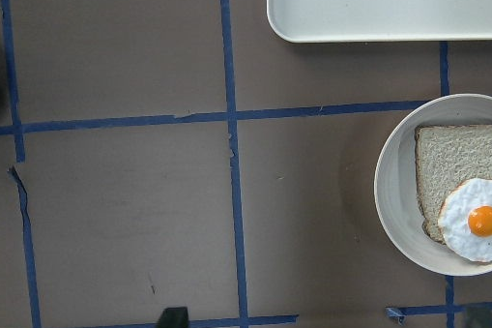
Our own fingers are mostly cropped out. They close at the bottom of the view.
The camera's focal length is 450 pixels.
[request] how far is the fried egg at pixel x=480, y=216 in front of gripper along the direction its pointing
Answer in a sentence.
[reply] The approach depth from the fingertips to the fried egg at pixel x=480, y=216 is about 32.1 cm.
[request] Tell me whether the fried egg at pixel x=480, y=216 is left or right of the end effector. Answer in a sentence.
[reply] To grasp the fried egg at pixel x=480, y=216, the jaws have to slide right.
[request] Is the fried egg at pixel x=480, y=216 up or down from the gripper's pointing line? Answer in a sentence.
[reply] For pointing at the fried egg at pixel x=480, y=216, the required vertical shift in the tool frame is down.
